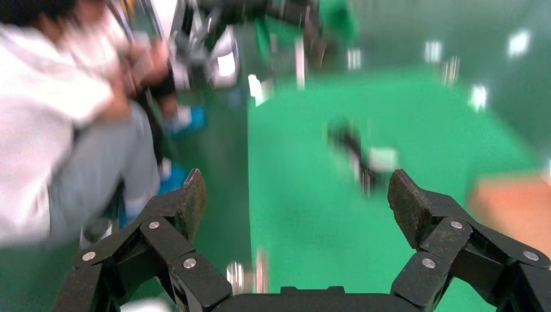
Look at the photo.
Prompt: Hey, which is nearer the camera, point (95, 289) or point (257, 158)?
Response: Point (95, 289) is closer to the camera.

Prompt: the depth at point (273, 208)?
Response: Somewhere near 478 mm.

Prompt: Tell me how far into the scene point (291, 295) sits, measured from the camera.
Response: That's 69 mm.

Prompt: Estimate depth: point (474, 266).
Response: 92 mm.

